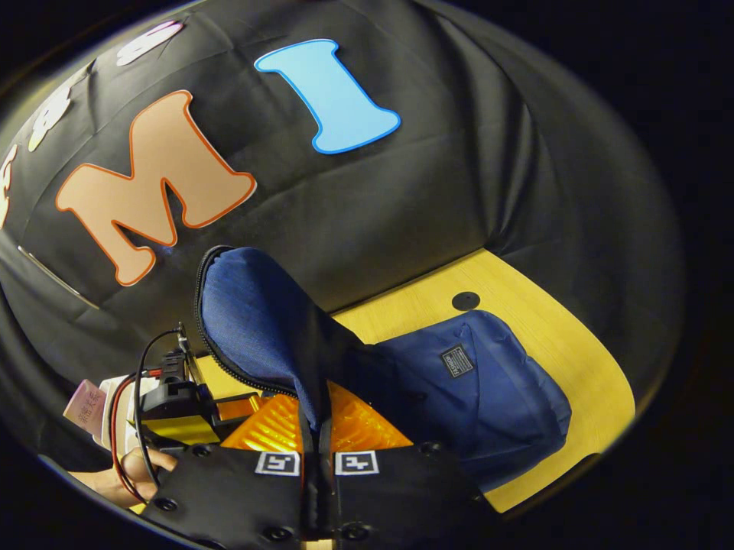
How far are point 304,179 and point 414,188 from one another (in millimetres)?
189

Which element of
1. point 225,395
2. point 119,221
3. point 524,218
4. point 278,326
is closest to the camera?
point 278,326

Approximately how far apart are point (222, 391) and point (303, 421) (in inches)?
18.80

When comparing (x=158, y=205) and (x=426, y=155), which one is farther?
(x=426, y=155)

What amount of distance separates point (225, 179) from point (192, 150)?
8.4 cm

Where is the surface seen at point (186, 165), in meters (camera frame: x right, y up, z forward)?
(-0.266, 0.201, 0.264)

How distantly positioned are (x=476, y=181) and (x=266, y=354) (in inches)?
19.59

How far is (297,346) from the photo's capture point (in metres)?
0.109

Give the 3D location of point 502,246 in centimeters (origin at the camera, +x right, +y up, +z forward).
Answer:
(33.6, 7.9, 52.9)

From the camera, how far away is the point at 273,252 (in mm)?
400

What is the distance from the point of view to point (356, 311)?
20.07 inches

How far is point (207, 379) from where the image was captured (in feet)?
1.454

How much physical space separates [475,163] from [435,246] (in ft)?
0.709

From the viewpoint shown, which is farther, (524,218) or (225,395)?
(524,218)

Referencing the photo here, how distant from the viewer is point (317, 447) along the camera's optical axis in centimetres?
7.1

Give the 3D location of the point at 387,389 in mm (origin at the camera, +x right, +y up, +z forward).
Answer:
(28, -141, 242)

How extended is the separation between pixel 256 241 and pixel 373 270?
22.9cm

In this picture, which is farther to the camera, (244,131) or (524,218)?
(524,218)

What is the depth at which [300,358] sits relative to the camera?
0.342ft

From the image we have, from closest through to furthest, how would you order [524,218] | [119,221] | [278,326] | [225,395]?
[278,326]
[119,221]
[225,395]
[524,218]

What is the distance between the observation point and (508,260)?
0.541 m

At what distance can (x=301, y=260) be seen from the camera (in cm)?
42.5

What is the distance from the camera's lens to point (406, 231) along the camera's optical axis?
44.9 cm
